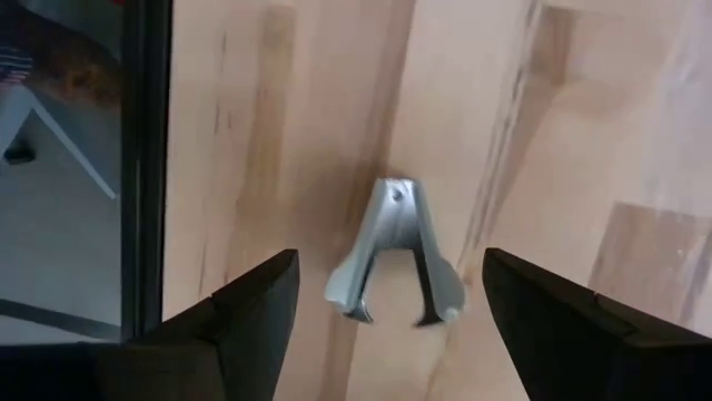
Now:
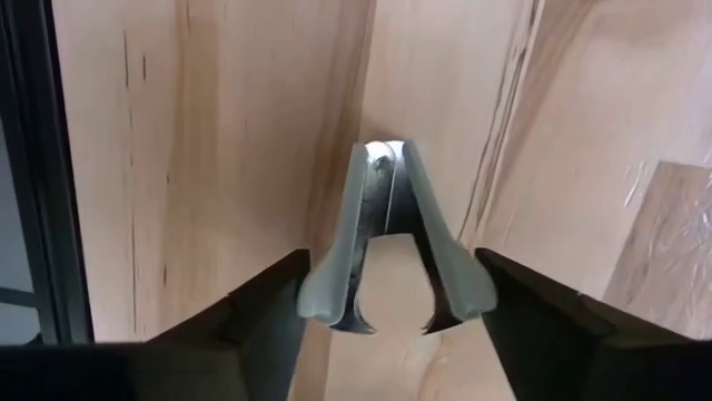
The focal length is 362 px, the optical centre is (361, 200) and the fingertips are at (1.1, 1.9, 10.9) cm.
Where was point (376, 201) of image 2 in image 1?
[389, 223]
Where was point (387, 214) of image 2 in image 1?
[396, 233]
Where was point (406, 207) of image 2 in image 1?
[410, 230]
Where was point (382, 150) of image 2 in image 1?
[397, 186]
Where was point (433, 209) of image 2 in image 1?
[429, 234]
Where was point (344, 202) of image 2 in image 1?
[364, 221]
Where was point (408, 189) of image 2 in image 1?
[413, 217]
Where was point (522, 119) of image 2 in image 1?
[508, 170]
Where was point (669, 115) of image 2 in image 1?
[621, 168]
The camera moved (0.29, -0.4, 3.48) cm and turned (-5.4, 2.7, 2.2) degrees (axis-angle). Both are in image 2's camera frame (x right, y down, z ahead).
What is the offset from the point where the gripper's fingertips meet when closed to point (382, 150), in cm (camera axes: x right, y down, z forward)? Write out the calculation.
Match in image 1: (397, 186)
Lens distortion: small
Corrected for the turn = (397, 186) rotated by (5.4, -2.7, -2.2) degrees = (379, 151)
Disparity in x = 379 - 382 = -3 px, too small to triangulate
Depth by eye ≈ 9.9 cm
Right of the camera = (x - centre x) * depth / focal length = (382 - 361) * 9.9 / 362 = 0.6 cm
Down from the camera = (y - centre y) * depth / focal length = (150 - 200) * 9.9 / 362 = -1.4 cm
From the fingertips = (right, down, depth) - fingertips = (0.6, -1.4, 9.9) - (1.1, 1.9, 10.9) = (-0.5, -3.3, -1.0) cm
Between the fingers? no
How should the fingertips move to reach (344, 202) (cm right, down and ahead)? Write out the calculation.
Match in image 1: (364, 221)
Lens distortion: small, but the shift is too small to rely on once the turn is undone
Depth by eye ≈ 9.4 cm
Right of the camera = (x - centre x) * depth / focal length = (344 - 361) * 9.4 / 362 = -0.4 cm
Down from the camera = (y - centre y) * depth / focal length = (202 - 200) * 9.4 / 362 = 0.1 cm
From the fingertips = (right, down, depth) - fingertips = (-0.4, 0.1, 9.4) - (1.1, 1.9, 10.9) = (-1.5, -1.8, -1.5) cm
Between the fingers? no
